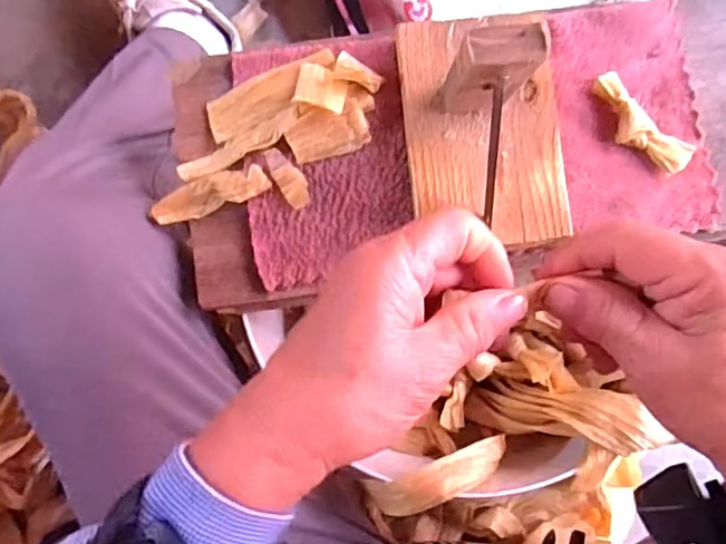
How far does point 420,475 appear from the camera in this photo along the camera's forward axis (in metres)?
0.384

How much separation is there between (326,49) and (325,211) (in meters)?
0.100

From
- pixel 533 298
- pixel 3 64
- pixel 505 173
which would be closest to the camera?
pixel 533 298

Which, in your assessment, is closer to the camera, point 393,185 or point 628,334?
point 628,334

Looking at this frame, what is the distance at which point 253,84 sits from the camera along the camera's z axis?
38.7 centimetres

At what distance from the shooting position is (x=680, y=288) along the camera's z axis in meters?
0.232

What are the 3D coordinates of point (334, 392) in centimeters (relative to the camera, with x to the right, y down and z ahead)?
(-1.0, 4.3, 22.5)

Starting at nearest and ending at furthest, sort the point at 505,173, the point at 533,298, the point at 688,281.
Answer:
1. the point at 688,281
2. the point at 533,298
3. the point at 505,173

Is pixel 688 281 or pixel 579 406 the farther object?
pixel 579 406

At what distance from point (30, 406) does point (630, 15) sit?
421 millimetres

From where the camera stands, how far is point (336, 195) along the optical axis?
15.00 inches

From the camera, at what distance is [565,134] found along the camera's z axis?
374mm

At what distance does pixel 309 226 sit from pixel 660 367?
218 millimetres

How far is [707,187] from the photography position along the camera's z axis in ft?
1.198

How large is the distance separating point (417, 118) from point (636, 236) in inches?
6.49

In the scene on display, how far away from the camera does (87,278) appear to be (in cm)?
34.0

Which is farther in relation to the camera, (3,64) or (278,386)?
(3,64)

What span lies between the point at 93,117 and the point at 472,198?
0.936ft

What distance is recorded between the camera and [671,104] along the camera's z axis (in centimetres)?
37.0

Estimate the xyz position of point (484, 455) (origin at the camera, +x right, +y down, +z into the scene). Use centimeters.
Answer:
(7.9, 11.9, 40.0)

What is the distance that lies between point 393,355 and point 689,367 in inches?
4.41

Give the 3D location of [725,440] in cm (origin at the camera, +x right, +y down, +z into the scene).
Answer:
(13.8, 6.5, 22.8)

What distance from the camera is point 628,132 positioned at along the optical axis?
14.30 inches
